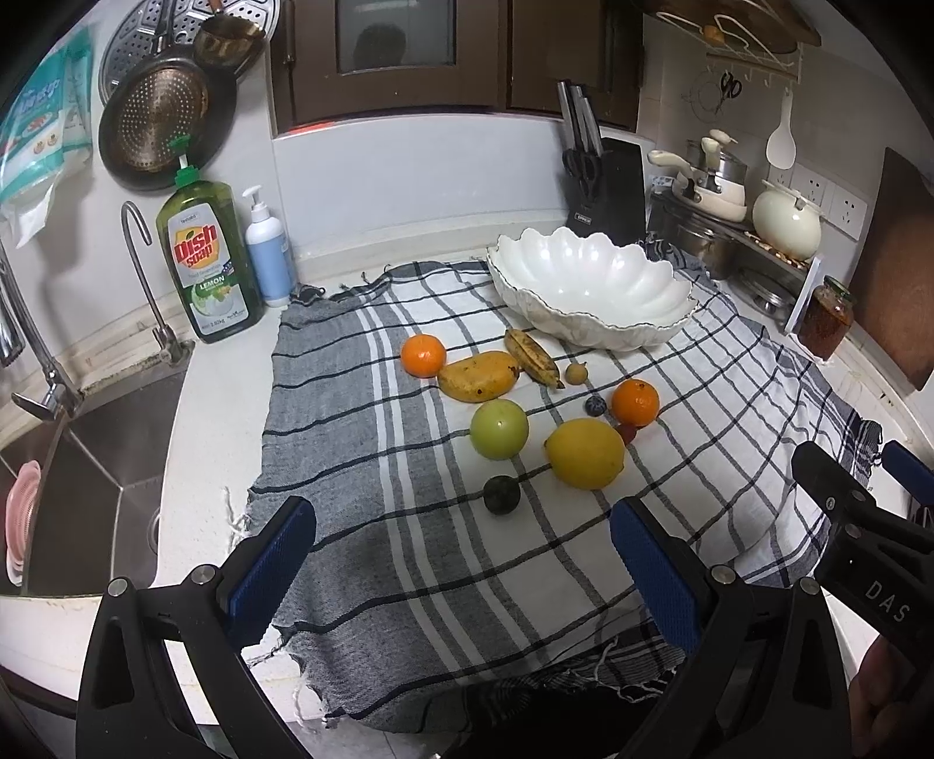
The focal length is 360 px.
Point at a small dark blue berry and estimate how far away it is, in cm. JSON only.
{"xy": [595, 407], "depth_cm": 32.4}
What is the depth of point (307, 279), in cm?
53.0
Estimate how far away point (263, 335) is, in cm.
43.6
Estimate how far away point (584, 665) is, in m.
0.250
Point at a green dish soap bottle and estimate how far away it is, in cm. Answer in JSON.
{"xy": [199, 230], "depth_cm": 31.9}
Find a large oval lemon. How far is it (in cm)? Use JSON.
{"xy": [585, 452], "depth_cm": 24.7}
